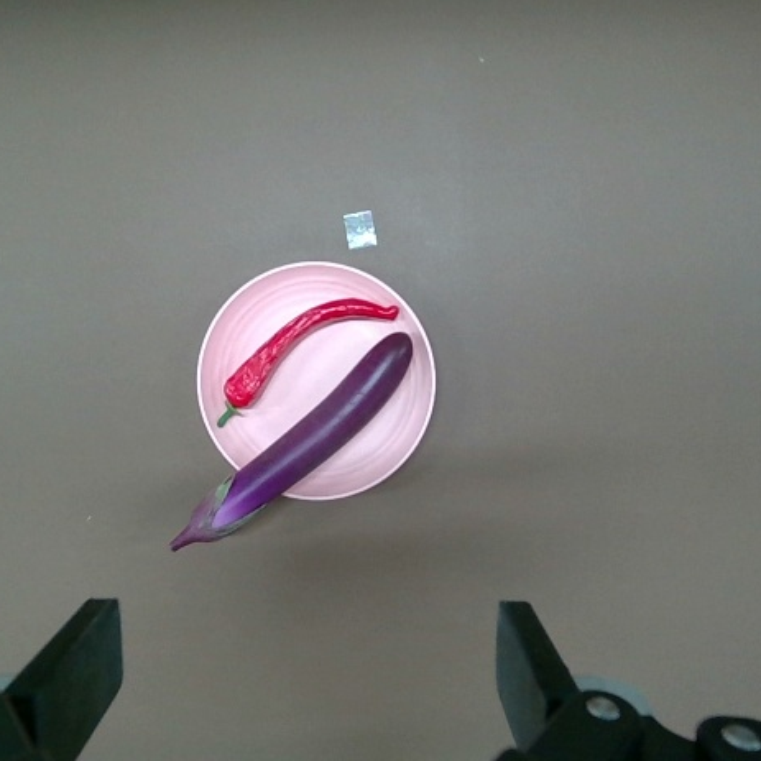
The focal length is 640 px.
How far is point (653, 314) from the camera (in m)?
0.536
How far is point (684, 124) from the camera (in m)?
0.524
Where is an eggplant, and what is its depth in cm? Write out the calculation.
Location: (314, 436)
Edges: (197, 541), (411, 349)
Size in the image = sqrt((411 - 197)^2 + (541 - 349)^2) = 288 px
Actual size ≈ 23.0 cm
Distance from the camera = focal length * actual size / size in the image = 640 * 23.0 / 288 = 51.1 cm
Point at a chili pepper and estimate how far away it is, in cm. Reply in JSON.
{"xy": [285, 337], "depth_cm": 52.2}
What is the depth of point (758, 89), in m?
0.520
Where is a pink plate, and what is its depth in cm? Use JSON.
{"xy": [413, 431], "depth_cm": 52.9}
